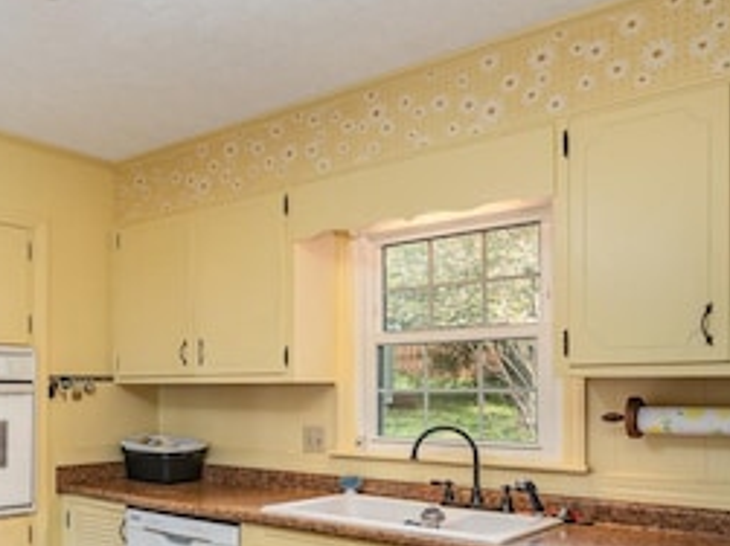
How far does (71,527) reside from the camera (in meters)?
3.16

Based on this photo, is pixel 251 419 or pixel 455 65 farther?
pixel 251 419

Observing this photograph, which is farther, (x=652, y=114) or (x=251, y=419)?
(x=251, y=419)

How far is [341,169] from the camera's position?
3.12 meters

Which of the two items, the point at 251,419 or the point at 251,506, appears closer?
the point at 251,506

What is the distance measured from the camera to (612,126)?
2.62 metres

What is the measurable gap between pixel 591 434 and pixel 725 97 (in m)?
1.02

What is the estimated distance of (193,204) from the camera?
3498mm

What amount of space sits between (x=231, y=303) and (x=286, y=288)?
27cm

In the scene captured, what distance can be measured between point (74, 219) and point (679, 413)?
251cm

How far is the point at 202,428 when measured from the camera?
143 inches

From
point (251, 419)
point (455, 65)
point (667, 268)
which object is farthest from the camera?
point (251, 419)

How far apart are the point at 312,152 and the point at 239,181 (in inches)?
14.6

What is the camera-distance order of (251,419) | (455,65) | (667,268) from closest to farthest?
(667,268)
(455,65)
(251,419)

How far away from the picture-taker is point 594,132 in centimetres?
264

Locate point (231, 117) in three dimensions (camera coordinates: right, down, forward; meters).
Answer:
(-0.58, -0.63, 3.31)

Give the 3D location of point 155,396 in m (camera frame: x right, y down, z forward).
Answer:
(-1.05, 0.62, 3.78)

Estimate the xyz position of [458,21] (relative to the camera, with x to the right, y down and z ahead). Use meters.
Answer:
(0.23, -0.73, 2.67)

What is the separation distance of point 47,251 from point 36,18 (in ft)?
4.22

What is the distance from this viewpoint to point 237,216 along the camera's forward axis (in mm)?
3306

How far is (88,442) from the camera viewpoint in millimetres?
3393

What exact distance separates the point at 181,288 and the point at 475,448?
1.41 metres

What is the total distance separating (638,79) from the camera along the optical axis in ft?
8.62
